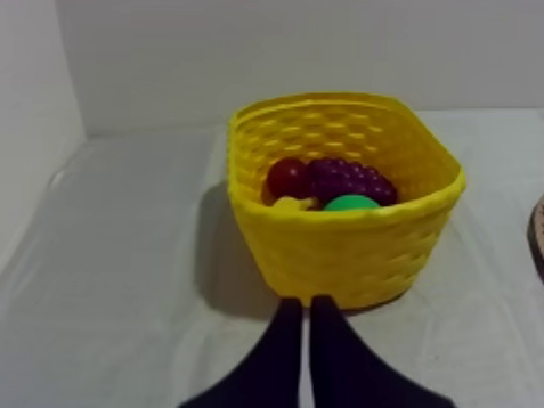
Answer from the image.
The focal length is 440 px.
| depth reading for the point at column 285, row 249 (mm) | 313 |
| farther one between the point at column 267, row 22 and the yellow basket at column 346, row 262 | point at column 267, row 22 |
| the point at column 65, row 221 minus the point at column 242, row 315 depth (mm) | 153 |
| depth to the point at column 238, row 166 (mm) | 426 |
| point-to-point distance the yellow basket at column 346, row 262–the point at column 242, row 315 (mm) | 110 |
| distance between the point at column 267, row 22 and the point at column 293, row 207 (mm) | 326 |
